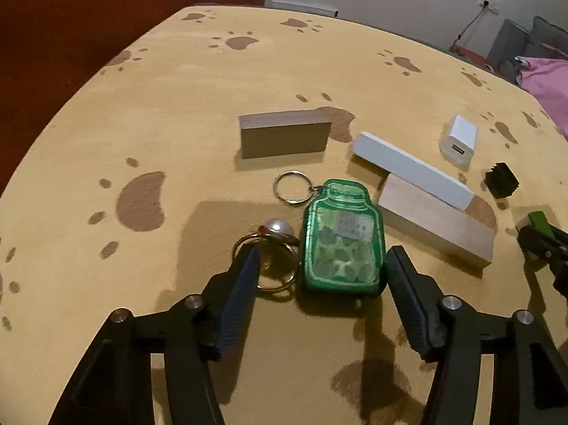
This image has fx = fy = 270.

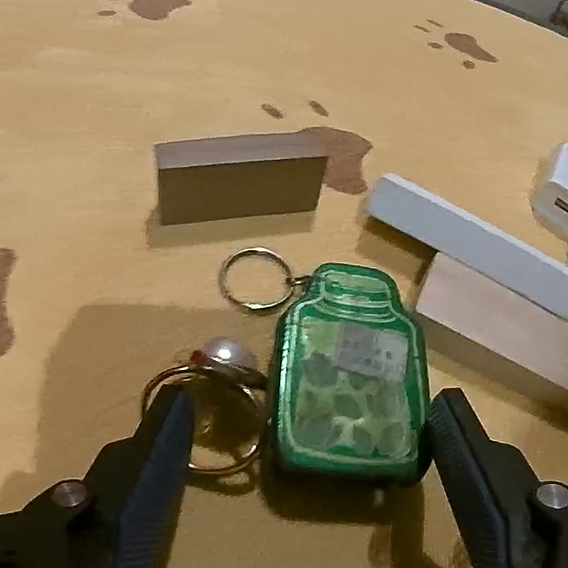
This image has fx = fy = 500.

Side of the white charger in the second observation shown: right.
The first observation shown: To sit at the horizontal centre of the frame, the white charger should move left.
